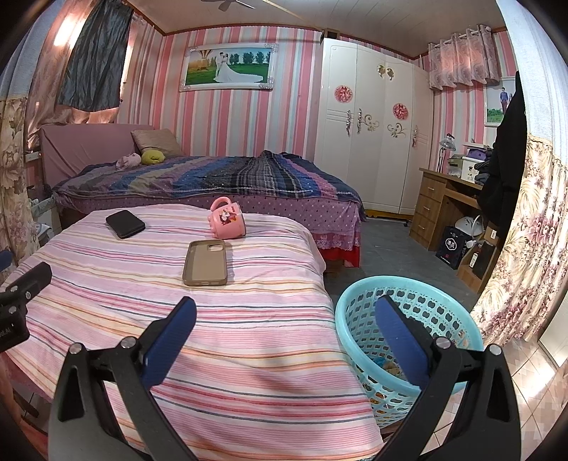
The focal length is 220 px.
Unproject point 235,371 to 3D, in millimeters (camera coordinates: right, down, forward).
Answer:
(-51, 144, 192)

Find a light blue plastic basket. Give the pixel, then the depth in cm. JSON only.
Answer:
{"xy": [436, 312], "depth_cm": 31.9}

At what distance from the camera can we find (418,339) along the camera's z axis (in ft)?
0.220

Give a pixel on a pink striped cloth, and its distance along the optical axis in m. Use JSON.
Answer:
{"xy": [212, 336], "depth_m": 0.232}

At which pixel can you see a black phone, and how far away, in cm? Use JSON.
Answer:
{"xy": [125, 224], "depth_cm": 46.2}

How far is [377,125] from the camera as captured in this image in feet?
7.111

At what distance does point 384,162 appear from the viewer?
2.329m

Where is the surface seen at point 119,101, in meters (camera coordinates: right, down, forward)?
(-1.752, -1.388, 1.493)

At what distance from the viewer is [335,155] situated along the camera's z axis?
227.8 centimetres

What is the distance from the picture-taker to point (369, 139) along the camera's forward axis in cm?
222.7

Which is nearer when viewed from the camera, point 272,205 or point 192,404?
point 192,404

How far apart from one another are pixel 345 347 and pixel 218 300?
18.4cm

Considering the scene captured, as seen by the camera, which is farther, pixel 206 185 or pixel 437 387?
pixel 206 185

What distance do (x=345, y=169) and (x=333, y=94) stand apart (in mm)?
879

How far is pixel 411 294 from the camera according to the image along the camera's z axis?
35.6 cm

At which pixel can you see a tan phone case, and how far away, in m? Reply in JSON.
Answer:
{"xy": [207, 262], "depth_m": 0.380}

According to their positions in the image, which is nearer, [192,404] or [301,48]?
[192,404]

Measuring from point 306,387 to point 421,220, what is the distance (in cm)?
219.7

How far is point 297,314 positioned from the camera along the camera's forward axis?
28.2cm

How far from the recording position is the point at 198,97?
8.007 feet

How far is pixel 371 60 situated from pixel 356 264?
242.4 cm
